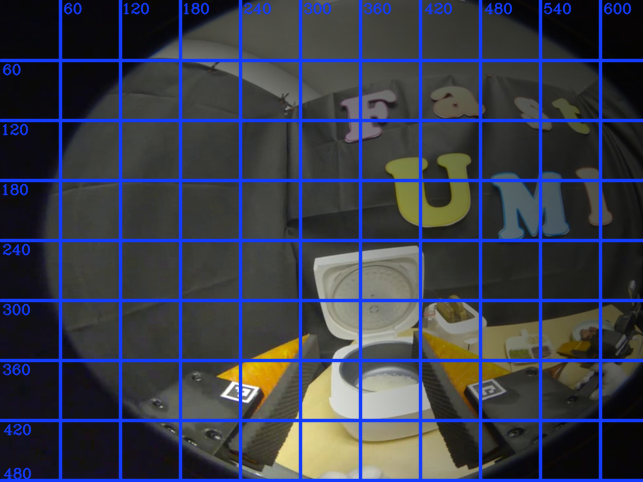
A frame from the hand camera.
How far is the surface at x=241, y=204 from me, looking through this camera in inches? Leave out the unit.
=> 35
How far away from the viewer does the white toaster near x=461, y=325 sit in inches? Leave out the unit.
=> 18
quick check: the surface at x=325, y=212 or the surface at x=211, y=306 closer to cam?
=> surface at x=211, y=306
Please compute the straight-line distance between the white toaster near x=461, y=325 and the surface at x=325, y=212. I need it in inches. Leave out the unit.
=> 32
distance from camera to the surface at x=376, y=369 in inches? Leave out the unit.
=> 19
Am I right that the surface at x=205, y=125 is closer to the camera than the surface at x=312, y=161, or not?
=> Yes
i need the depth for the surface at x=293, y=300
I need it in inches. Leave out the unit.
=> 41
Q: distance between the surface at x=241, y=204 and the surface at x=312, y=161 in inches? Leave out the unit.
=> 18
